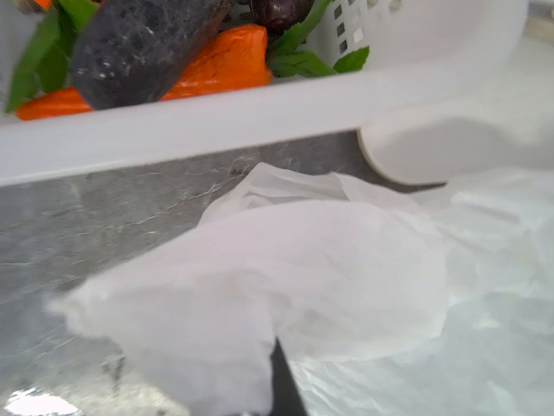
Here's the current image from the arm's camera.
| lens-to-white basket near x=138, y=142 distance | 0.093 metres |
| estimated 3D distance, the point at x=181, y=126 to the point at x=114, y=48 | 0.060 metres |
| dist the white basket near x=138, y=142 to the point at x=263, y=392 | 0.074 metres |
